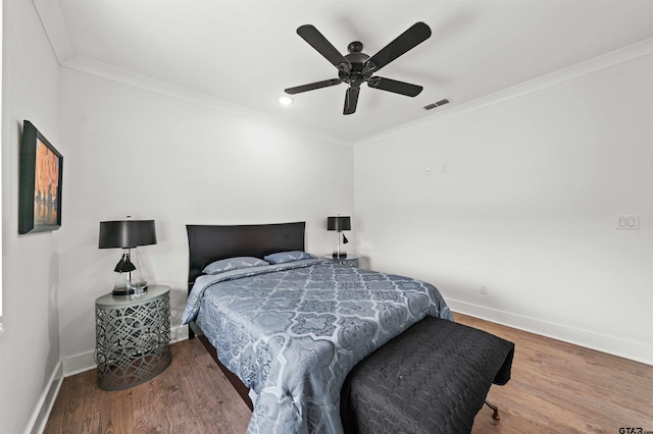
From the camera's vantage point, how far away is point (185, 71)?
246cm

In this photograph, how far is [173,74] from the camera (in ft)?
8.23

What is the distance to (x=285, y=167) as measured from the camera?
12.3ft

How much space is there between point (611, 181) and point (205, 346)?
396 centimetres

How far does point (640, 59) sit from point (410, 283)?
267 cm

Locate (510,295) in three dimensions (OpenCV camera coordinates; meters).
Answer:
(2.06, 0.88, 2.95)

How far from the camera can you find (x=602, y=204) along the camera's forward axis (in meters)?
2.41

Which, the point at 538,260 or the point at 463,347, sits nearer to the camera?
the point at 463,347

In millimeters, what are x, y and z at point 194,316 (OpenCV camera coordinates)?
(-1138, 857, 2273)

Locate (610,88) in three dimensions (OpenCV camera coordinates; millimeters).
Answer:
(2523, -1146, 2344)

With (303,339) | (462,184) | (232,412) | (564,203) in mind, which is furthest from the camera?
(462,184)

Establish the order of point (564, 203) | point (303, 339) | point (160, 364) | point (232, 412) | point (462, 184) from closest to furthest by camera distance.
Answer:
point (303, 339), point (232, 412), point (160, 364), point (564, 203), point (462, 184)

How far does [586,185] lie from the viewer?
8.14 feet

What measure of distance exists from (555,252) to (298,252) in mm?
2810

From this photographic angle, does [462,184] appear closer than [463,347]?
No

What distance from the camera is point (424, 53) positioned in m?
2.22

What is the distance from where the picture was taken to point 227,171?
313cm

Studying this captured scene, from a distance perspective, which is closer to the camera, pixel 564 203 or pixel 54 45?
pixel 54 45

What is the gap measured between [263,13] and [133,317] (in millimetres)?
2388

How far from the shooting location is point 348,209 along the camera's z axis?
15.3 feet

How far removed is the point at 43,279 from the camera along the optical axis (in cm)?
176

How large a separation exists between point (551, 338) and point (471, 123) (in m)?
2.48

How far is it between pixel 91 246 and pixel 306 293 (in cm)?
190
